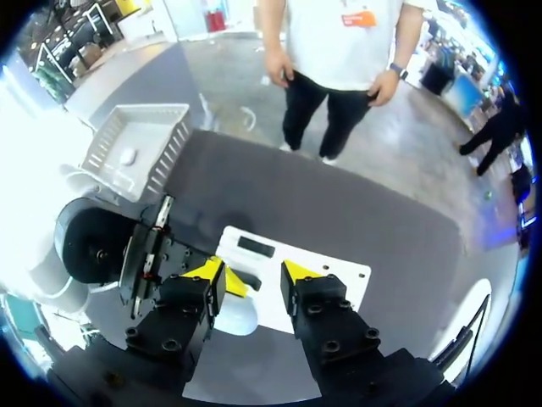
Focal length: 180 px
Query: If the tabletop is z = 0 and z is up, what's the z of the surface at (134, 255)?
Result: Approximately 20.2 cm.
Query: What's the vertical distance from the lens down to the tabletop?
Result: Approximately 32.9 cm.
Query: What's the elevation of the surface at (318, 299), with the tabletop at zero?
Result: Approximately 24.6 cm.
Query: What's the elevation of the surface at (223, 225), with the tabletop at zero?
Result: Approximately 0.0 cm.
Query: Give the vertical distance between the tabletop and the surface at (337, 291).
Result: Approximately 24.7 cm.
